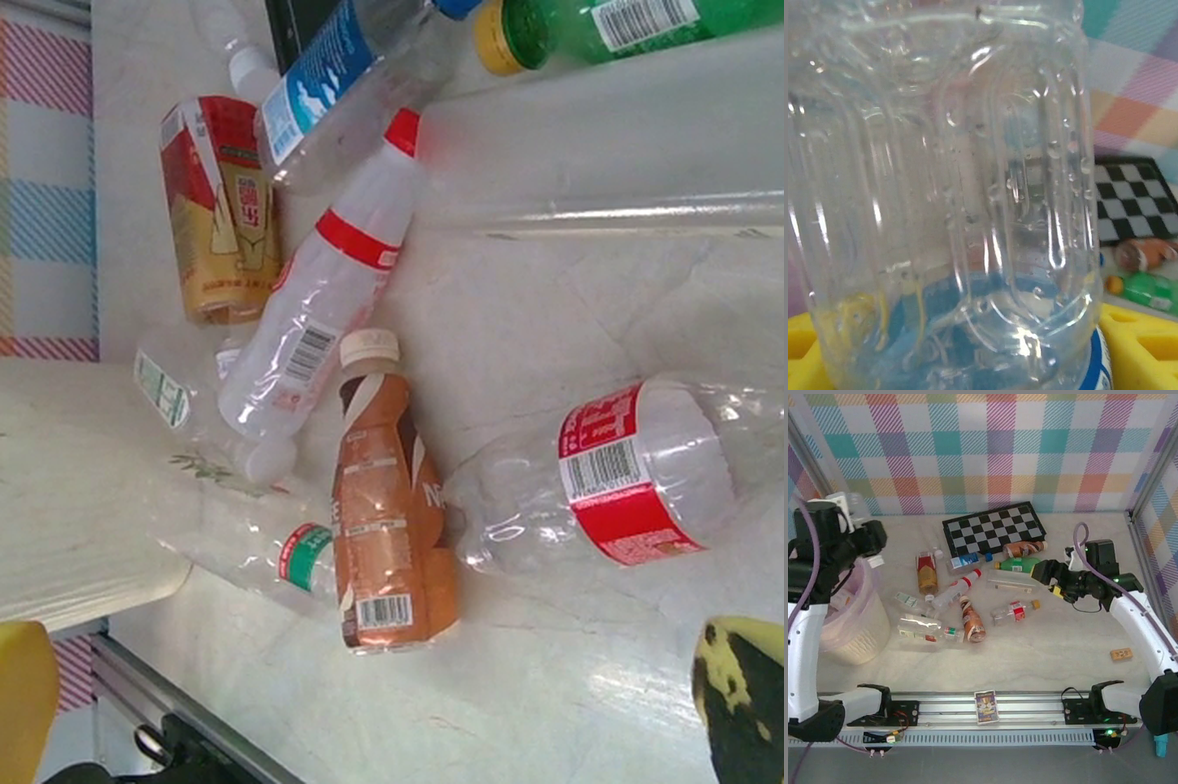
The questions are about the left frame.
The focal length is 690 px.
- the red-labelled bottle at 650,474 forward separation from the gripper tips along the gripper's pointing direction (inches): 4.5
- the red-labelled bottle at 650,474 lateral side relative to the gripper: right
